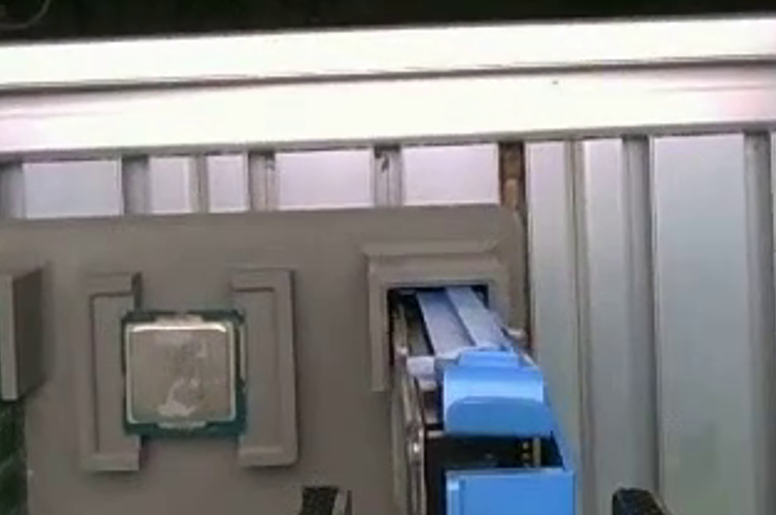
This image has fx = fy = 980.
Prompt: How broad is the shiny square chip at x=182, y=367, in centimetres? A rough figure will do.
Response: 4 cm

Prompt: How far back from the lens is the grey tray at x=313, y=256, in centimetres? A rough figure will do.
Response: 30 cm

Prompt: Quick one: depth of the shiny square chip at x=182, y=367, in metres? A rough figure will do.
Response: 0.29 m

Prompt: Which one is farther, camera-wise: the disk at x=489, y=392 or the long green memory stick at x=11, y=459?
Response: The long green memory stick

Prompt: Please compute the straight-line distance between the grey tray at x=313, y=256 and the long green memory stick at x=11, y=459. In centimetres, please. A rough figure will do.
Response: 11 cm

